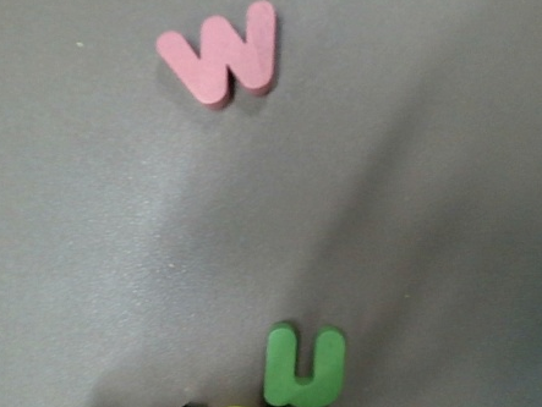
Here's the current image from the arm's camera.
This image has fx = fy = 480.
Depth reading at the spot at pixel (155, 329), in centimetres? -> 14.4 cm
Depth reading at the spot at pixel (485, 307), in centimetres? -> 14.4 cm
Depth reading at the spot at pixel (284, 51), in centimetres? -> 14.6 cm
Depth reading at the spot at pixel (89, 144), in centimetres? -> 14.6 cm
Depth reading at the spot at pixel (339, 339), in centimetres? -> 13.7 cm
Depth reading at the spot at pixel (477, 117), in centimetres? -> 14.6 cm
